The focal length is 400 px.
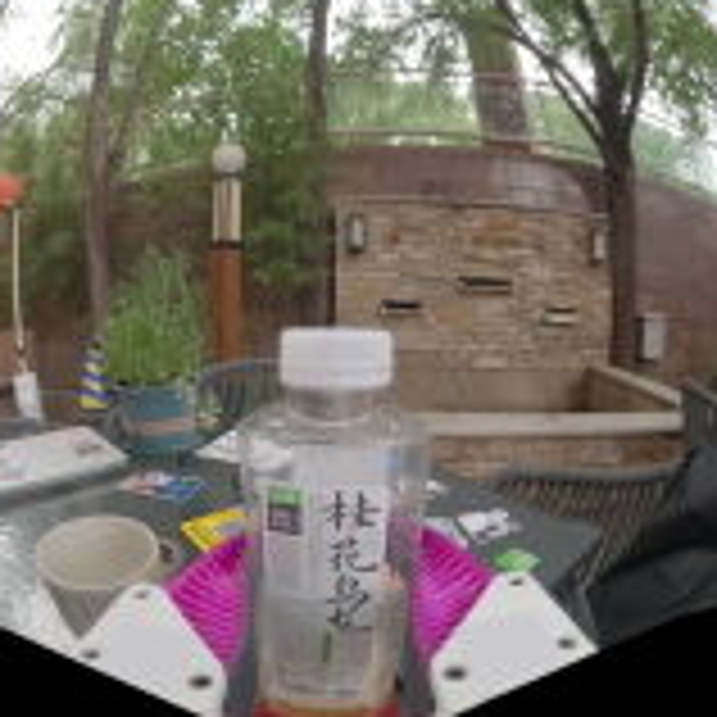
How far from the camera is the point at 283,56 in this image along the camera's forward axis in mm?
2686

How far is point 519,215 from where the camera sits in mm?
3149

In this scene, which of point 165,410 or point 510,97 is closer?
point 165,410

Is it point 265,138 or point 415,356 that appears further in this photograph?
point 415,356

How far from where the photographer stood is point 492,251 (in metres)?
3.21

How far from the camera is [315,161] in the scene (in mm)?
2757

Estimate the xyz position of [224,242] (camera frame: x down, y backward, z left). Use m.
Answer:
(-0.775, -2.450, 0.876)

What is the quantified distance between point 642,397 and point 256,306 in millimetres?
3223

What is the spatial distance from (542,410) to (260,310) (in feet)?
8.83

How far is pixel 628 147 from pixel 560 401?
103.03 inches

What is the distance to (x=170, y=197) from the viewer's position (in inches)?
112.57

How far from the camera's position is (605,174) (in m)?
2.93

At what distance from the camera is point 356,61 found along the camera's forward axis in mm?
3042

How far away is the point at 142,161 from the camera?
2760 mm

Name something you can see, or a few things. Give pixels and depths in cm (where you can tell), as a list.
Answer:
- glass-topped outdoor table (2, 524)
- brick wall (501, 274): 322.4 cm
- potted plant (156, 356): 59.2 cm
- white box (29, 465): 39.2 cm
- white paper cup (97, 564): 22.3 cm
- clear plastic bottle (329, 528)

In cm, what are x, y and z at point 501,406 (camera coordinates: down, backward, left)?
(41.1, -333.7, -126.9)

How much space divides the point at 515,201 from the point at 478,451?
2.47 m
